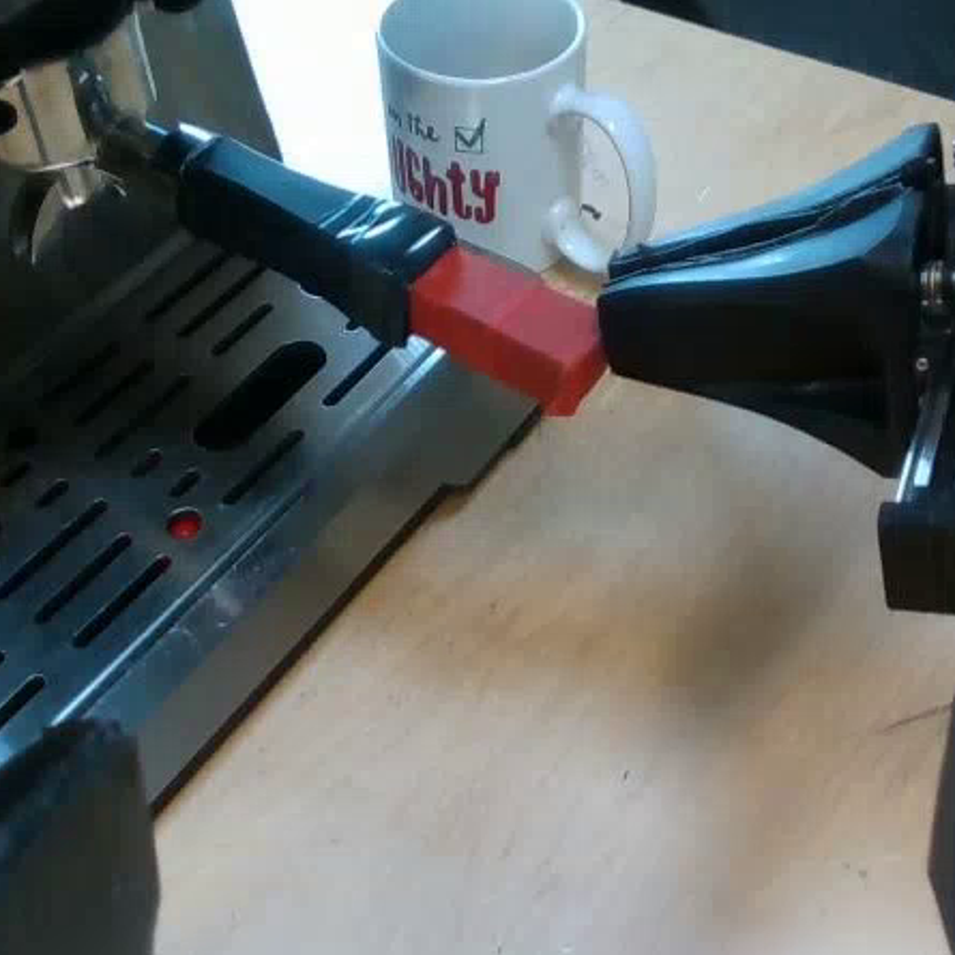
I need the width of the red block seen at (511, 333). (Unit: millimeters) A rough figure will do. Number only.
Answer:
25
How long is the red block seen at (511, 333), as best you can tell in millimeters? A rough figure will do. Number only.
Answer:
48
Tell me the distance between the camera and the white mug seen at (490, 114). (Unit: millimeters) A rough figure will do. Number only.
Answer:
480
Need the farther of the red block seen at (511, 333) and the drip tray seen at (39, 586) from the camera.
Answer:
drip tray
